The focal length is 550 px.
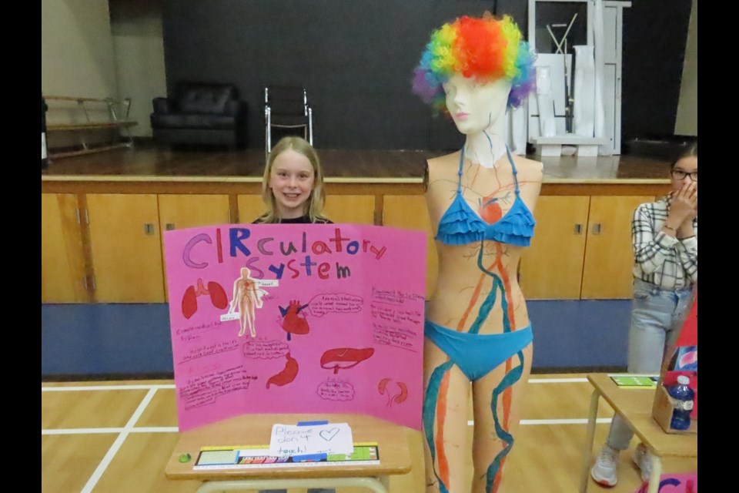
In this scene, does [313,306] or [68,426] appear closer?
[313,306]

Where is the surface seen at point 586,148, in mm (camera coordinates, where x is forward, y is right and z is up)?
(6465, 2535, 1144)

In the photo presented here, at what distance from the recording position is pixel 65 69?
6285 mm

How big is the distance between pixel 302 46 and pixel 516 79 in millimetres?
6225

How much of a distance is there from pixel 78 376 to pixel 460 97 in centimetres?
266

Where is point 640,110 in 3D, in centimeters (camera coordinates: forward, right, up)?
(752, 367, 184)

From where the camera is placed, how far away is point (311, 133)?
6.70m

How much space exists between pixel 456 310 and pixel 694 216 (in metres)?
1.02

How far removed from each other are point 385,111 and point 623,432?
585cm

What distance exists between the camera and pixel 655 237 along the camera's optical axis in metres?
1.90

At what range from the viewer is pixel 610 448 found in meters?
2.11

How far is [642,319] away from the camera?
200cm

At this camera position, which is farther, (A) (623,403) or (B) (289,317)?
(A) (623,403)

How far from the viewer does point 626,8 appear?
721cm

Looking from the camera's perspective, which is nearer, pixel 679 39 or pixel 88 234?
pixel 88 234

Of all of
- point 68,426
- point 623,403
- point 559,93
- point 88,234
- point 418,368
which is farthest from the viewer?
point 559,93

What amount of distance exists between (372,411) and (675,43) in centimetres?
782

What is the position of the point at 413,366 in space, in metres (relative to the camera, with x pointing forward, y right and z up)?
(1.28, 0.10, -0.28)

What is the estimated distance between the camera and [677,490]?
1.70m

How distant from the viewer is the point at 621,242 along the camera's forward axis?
13.7ft

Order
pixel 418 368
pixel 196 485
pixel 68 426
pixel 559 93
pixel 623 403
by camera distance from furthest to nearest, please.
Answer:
pixel 559 93 > pixel 68 426 > pixel 196 485 > pixel 623 403 > pixel 418 368

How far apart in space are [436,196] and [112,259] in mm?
3336

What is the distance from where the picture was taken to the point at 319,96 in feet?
23.7
